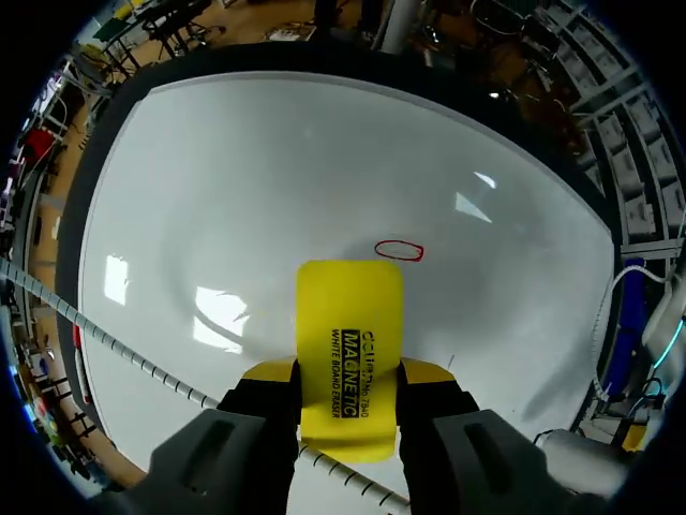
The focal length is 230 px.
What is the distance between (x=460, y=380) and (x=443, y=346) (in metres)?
0.044

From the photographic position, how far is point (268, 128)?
0.163m

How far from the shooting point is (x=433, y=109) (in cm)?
17.6

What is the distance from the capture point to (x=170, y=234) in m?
0.151

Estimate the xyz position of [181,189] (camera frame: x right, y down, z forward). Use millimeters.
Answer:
(-149, -65, 154)

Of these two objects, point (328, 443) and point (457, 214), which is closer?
point (328, 443)

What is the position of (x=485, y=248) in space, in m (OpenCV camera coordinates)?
(0.121, -0.013, 0.174)

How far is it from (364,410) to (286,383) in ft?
0.126

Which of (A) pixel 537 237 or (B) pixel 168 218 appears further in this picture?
(A) pixel 537 237

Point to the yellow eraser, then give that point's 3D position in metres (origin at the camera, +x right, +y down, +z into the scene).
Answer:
[349, 321], at (0.001, 0.024, 0.092)

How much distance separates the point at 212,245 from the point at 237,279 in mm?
35

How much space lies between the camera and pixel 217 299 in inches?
6.01

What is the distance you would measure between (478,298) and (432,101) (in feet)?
0.652

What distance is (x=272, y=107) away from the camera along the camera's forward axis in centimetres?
16.4

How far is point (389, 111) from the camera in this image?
0.566ft

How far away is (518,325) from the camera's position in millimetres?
175

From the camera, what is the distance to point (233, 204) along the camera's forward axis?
0.158 metres
